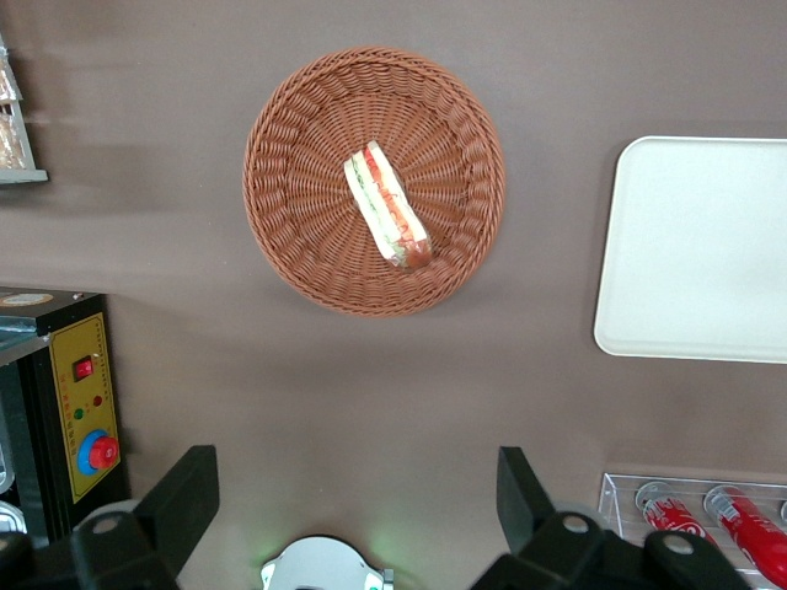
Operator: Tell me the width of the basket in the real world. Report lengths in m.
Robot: 0.288 m
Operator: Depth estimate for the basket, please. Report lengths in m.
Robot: 0.545 m
